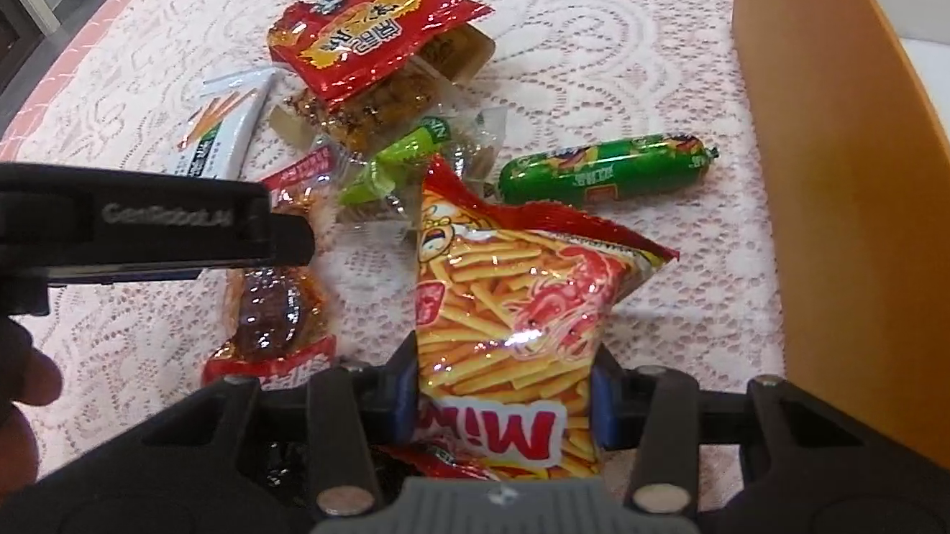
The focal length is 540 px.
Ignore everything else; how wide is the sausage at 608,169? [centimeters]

2.4 cm

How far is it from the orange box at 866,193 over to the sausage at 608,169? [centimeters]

10.8 cm

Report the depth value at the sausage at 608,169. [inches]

8.1 in

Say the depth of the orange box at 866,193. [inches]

4.3 in

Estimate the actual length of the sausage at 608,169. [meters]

0.092 m

